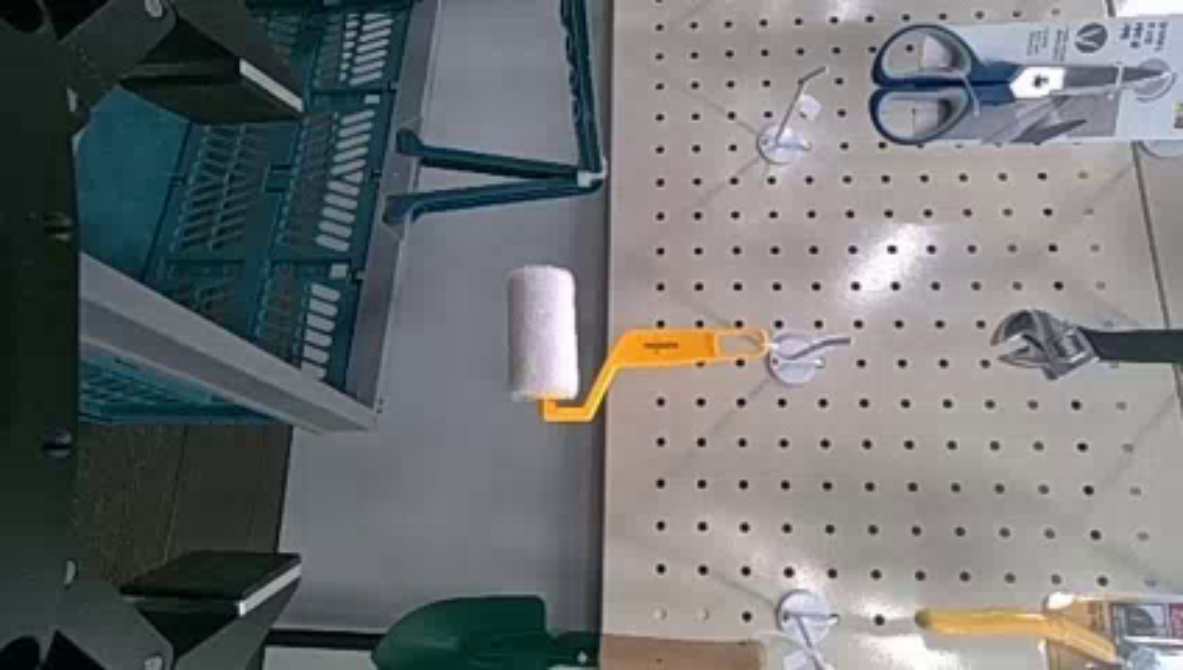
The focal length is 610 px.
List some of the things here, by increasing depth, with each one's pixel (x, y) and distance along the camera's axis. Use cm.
1. yellow-handled paint brush: [1081, 629]; 31.4 cm
2. teal plastic basket: [260, 230]; 34.6 cm
3. yellow paint roller: [542, 311]; 36.0 cm
4. blue-handled scissors: [963, 85]; 38.1 cm
5. white pegboard hook: [804, 618]; 40.0 cm
6. white pegboard hook: [796, 358]; 43.9 cm
7. white pegboard hook: [777, 143]; 47.6 cm

